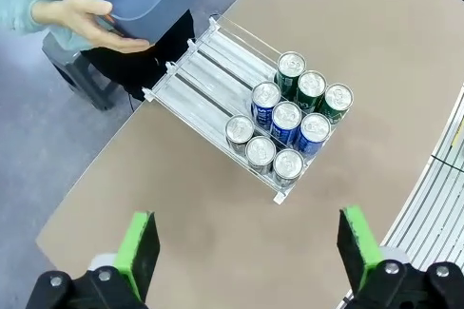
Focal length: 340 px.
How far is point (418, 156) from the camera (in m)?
0.690
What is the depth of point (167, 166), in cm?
69.7
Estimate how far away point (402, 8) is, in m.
0.823
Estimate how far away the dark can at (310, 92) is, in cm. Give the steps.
True size ≈ 4.5 cm
Opposite edges: (298, 86), (321, 97)
Apparent size = √((321 - 298)² + (97 - 86)²) = 25 px
Distance from the camera = focal length · true size / apparent size = 340 · 4.5 / 25 = 61.2 cm
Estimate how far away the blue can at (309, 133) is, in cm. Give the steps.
True size ≈ 4.7 cm
Opposite edges: (299, 128), (324, 141)
Apparent size = √((324 - 299)² + (141 - 128)²) = 28 px
Distance from the camera = focal length · true size / apparent size = 340 · 4.7 / 28 = 57.1 cm
